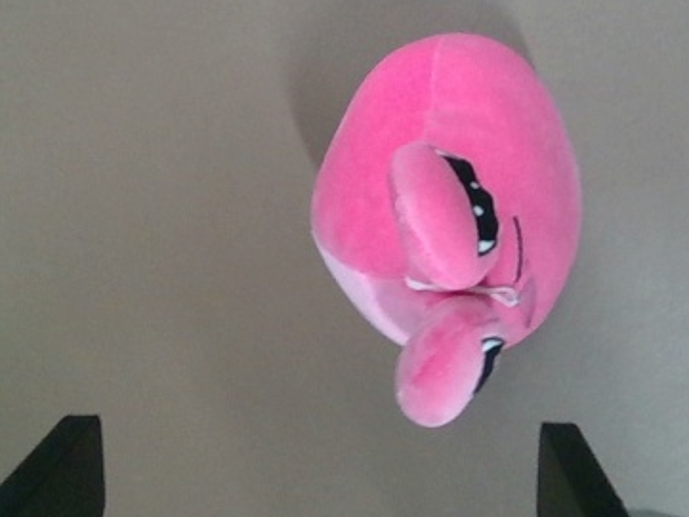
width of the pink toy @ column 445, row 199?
13.7 cm.
